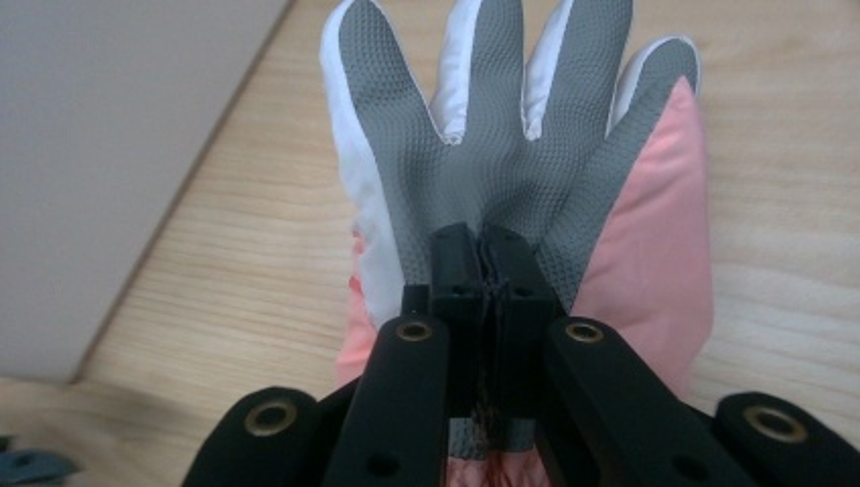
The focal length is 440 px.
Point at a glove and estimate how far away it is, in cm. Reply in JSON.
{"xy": [538, 153], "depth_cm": 14.2}
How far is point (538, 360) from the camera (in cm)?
7.8
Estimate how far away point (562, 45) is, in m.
0.146
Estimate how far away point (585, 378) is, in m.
0.061
